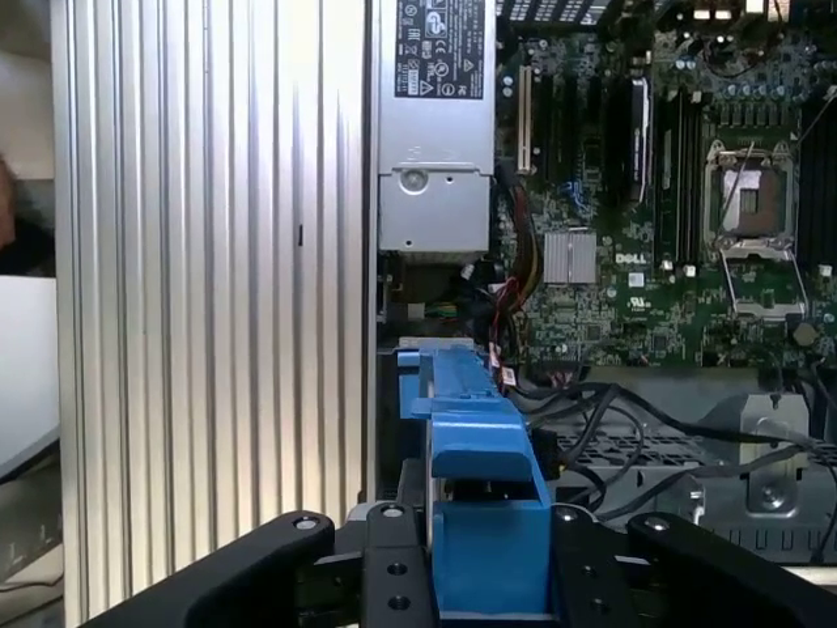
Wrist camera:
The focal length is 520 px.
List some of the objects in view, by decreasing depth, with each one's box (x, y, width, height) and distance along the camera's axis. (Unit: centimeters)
1. black cable: [524, 391, 80, 38], 45.6 cm
2. green motherboard: [501, 33, 336, 333], 44.7 cm
3. black cable: [510, 386, 58, 17], 44.5 cm
4. black cable: [620, 387, 169, 58], 39.9 cm
5. black cable: [494, 160, 42, 140], 37.8 cm
6. black cable: [566, 464, 41, 49], 37.0 cm
7. black cable: [598, 444, 205, 77], 33.9 cm

